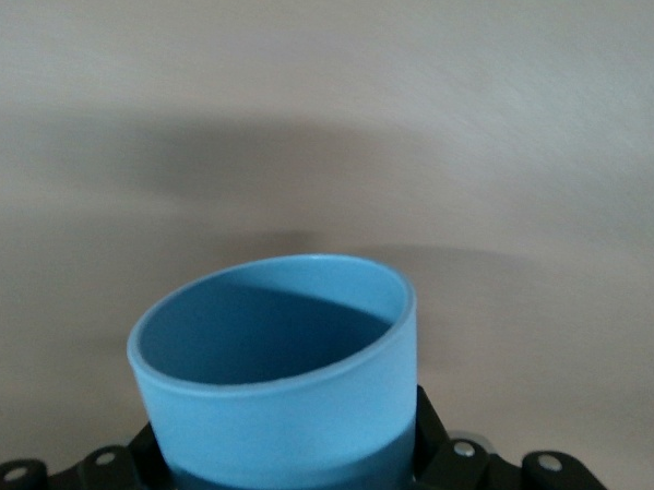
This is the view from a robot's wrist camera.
i need the depth for the cup at pixel column 284, row 401
Answer in a sentence. The camera sees the cup at pixel column 284, row 401 at a depth of 84 mm.
